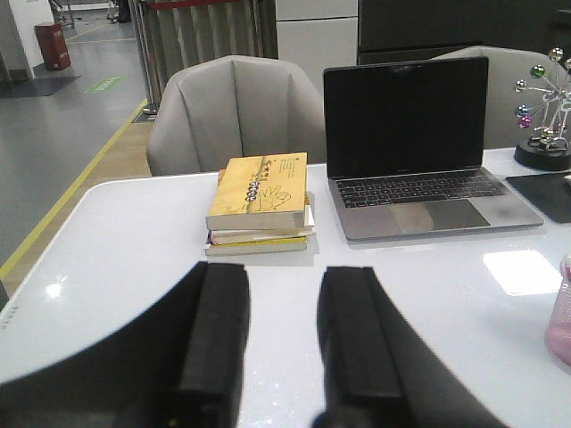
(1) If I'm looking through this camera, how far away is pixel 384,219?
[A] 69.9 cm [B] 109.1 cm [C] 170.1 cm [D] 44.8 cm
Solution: A
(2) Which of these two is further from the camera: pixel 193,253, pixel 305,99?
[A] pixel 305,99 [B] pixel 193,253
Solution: A
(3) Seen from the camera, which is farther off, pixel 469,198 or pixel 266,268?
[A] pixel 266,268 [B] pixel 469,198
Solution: B
